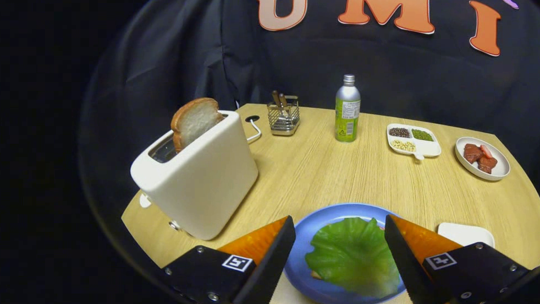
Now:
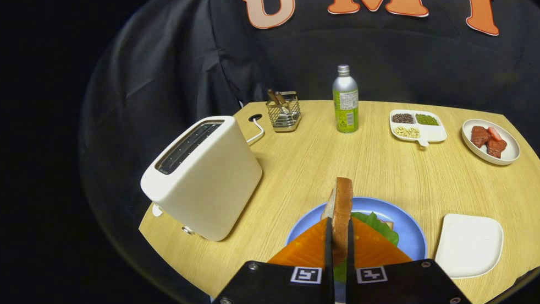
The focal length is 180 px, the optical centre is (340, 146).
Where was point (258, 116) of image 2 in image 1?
[255, 117]
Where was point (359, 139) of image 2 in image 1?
[357, 149]
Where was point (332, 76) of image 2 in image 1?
[337, 84]
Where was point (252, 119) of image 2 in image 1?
[249, 119]
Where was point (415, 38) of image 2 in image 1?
[419, 55]
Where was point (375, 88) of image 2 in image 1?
[374, 102]
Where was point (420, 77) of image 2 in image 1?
[419, 94]
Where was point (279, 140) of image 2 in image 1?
[276, 143]
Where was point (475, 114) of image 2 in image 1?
[468, 133]
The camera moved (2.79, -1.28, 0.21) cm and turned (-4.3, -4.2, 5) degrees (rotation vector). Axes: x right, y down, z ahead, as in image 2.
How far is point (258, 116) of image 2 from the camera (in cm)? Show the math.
In image 1: (255, 117)
Lens distortion: too large to triangulate
Depth by eye ≈ 63.8 cm
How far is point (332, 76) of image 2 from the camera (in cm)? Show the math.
In image 1: (337, 84)
Lens distortion: too large to triangulate
Depth by eye ≈ 72.3 cm
